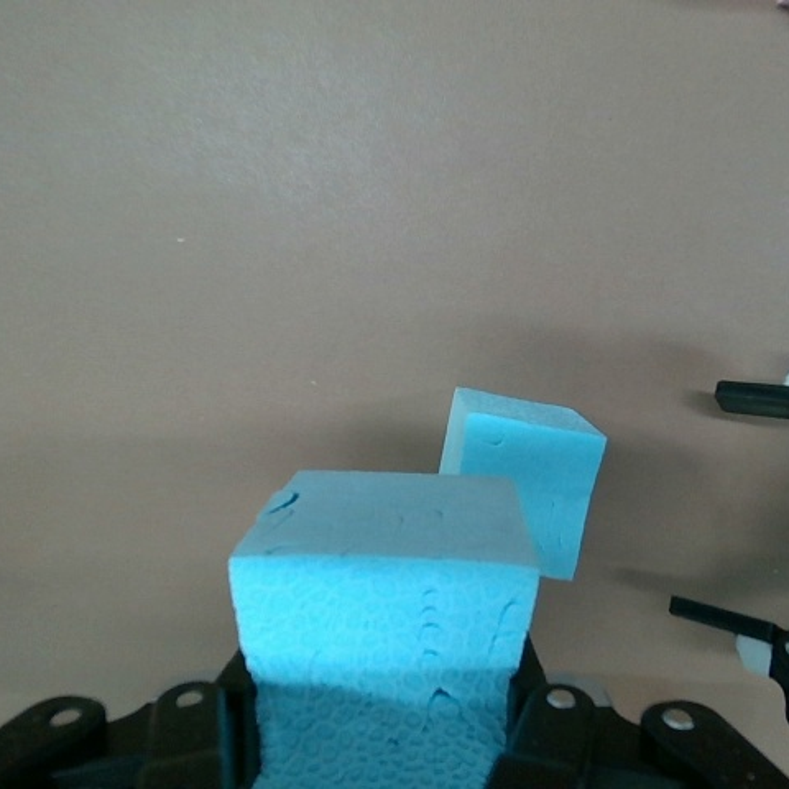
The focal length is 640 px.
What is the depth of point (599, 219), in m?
0.291
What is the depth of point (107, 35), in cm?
26.5
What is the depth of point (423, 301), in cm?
29.4
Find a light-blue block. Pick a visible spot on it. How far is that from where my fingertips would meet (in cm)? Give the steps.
Where the fingertips would meet: at (392, 642), depth ≈ 16.4 cm
Light-blue block: at (385, 587), depth ≈ 12.5 cm
Forward = object depth − fingertip depth = 12.5 − 16.4 = -3.9 cm
Right of the fingertips ≈ 0.1 cm
Down from the fingertips ≈ -2.6 cm
Total distance = √(forward² + right² + down²) = √((-3.9)² + 0.1² + (-2.6)²) = 4.7 cm
